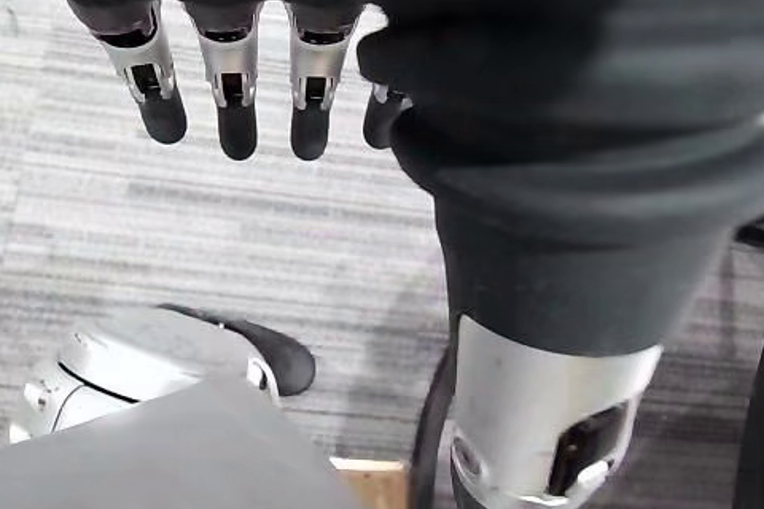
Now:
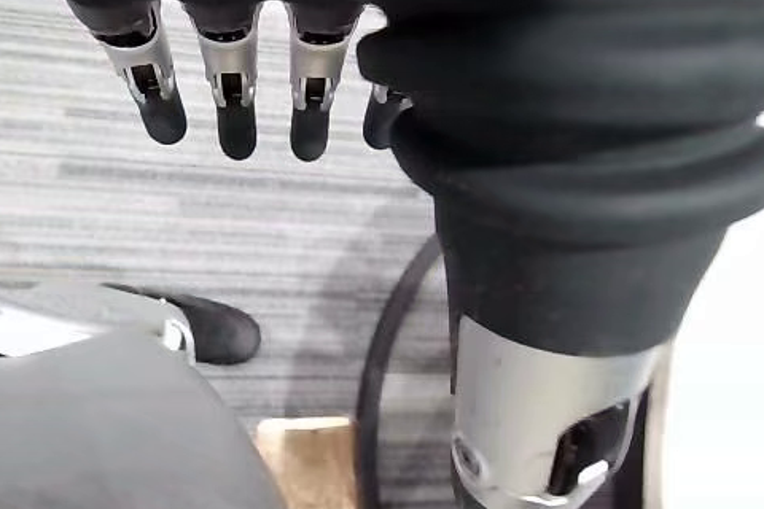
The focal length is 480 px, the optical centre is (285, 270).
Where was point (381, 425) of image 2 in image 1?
[438, 474]
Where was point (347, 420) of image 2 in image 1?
[402, 465]
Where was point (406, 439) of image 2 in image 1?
hidden
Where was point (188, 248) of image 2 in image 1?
[247, 274]
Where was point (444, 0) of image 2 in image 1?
on the gripper
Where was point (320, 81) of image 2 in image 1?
on the gripper
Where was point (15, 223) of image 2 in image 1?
[83, 239]
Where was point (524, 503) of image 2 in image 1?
on the gripper
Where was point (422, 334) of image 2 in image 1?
hidden
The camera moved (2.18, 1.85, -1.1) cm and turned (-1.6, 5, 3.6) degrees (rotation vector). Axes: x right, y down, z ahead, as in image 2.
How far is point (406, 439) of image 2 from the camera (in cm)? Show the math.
Same point in image 1: hidden, so can't triangulate
Depth ≈ 55.9 cm
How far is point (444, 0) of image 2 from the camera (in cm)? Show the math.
Same point in image 1: it moves with the camera, so can't triangulate
Depth ≈ 5.4 cm
